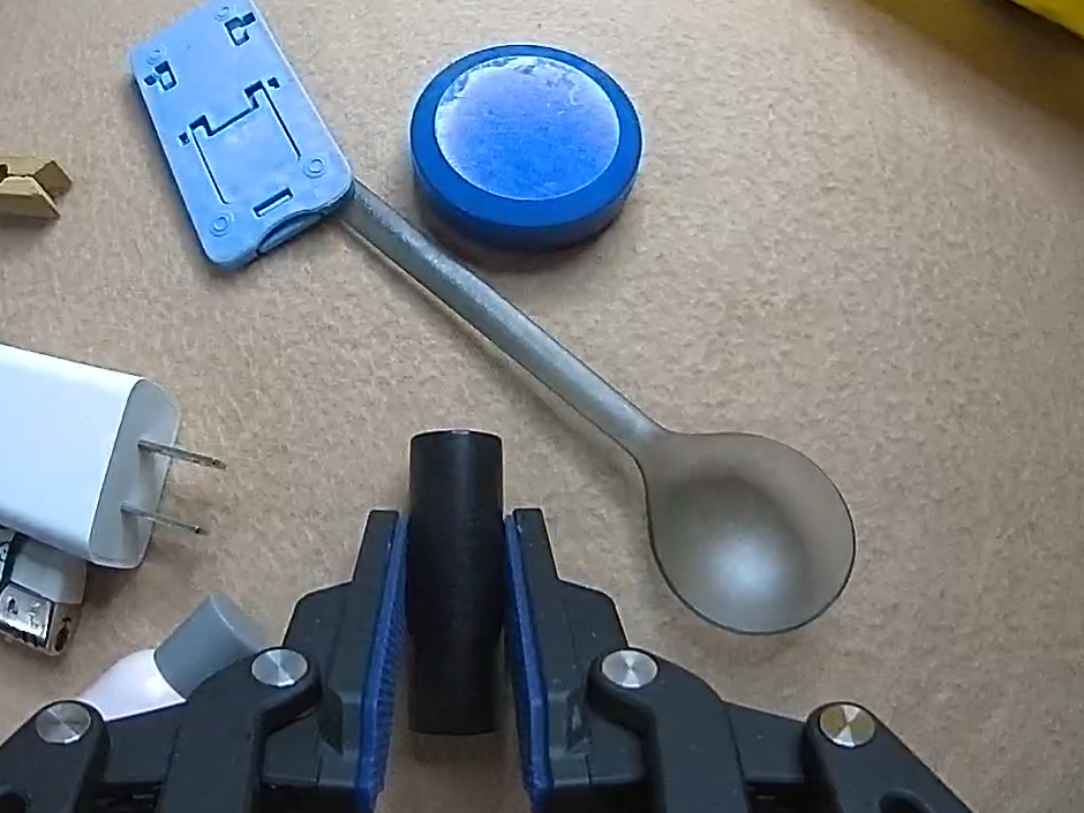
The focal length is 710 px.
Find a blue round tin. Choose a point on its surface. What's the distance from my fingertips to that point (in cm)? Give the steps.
Where the fingertips would meet: pixel (459, 545), depth ≈ 12.9 cm
Blue round tin: pixel (525, 149), depth ≈ 14.2 cm
Ahead = object depth − fingertip depth = 14.2 − 12.9 = 1.3 cm
Right of the fingertips ≈ 1.4 cm
Down from the fingertips ≈ -7.7 cm
Total distance = √(ahead² + right² + down²) = √(1.3² + 1.4² + (-7.7)²) = 7.9 cm
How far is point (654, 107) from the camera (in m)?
0.161
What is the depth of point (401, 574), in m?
0.107
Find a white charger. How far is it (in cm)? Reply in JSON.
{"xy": [46, 454], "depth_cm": 11.4}
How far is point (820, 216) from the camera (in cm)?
15.0
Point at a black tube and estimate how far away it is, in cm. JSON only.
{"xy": [452, 471], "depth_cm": 11.8}
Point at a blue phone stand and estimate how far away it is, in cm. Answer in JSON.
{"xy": [235, 143], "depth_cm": 15.3}
